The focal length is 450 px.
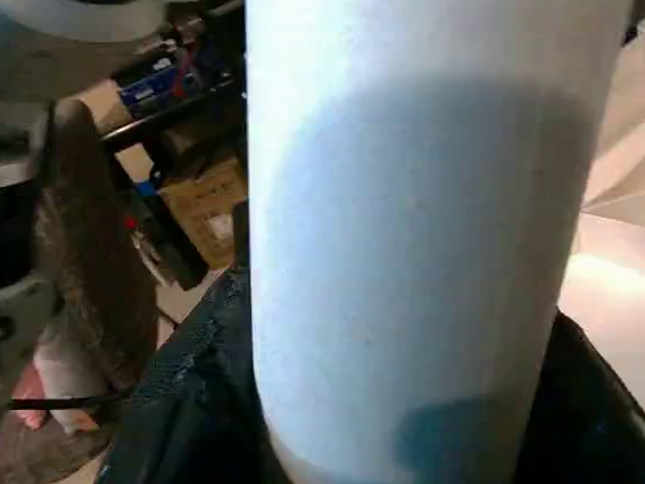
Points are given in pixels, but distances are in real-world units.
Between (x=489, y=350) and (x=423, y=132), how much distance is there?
3.1 cm

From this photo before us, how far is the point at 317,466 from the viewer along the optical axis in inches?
2.69

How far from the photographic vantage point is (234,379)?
71 millimetres

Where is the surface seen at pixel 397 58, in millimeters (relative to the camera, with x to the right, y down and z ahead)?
(8, -19, 47)

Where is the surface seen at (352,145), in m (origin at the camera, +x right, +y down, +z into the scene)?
(0.003, -0.011, 0.051)

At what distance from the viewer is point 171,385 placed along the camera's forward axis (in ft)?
0.214

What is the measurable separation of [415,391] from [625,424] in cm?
3.0

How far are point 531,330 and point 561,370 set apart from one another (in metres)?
0.014

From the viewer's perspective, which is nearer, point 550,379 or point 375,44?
point 375,44

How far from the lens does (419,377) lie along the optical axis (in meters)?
0.060

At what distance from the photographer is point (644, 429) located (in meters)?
0.061

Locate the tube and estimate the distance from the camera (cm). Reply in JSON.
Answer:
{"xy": [426, 243], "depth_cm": 5.4}

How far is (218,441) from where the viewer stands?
6.5 cm

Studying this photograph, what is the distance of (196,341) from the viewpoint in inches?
2.83

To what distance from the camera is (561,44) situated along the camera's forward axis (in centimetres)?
4.8

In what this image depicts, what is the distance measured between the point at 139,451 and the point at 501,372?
0.162ft
